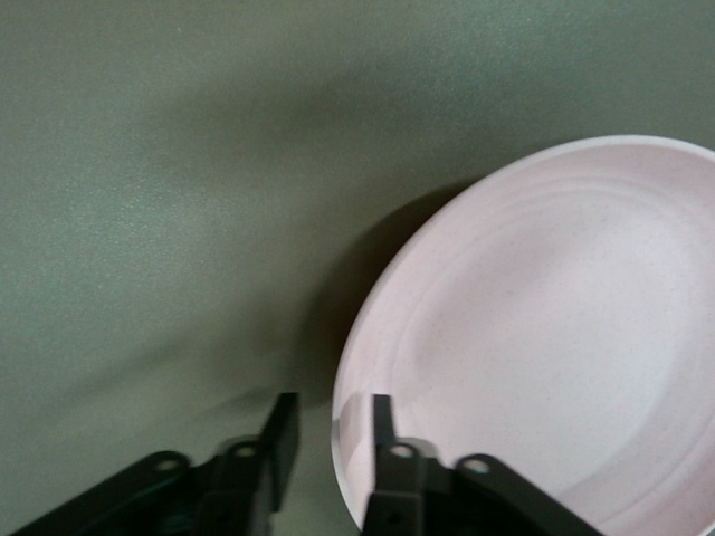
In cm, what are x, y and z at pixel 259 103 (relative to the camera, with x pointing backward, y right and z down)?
(-14.4, -3.4, -5.6)

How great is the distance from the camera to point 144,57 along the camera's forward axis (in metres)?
0.134

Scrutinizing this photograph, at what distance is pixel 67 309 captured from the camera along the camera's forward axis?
0.481ft

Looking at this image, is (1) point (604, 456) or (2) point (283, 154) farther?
(1) point (604, 456)

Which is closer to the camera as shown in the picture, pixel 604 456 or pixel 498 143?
pixel 498 143

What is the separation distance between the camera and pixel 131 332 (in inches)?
6.00

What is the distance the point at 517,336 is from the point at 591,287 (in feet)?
0.120

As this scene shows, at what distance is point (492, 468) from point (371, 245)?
8.6 centimetres

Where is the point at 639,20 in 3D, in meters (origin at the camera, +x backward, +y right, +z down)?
(-0.161, 0.105, -0.095)

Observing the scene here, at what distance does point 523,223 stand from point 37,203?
167 mm

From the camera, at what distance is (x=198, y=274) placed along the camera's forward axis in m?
0.152

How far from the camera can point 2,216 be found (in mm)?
137

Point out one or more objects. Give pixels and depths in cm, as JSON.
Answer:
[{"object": "pink plate", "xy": [537, 359], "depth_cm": 17.9}]

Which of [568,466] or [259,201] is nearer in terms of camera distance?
[259,201]

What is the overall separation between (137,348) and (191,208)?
54 mm

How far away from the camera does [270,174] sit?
0.149m

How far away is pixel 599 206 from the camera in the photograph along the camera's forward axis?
165 mm

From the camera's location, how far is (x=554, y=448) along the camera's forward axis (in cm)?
19.4
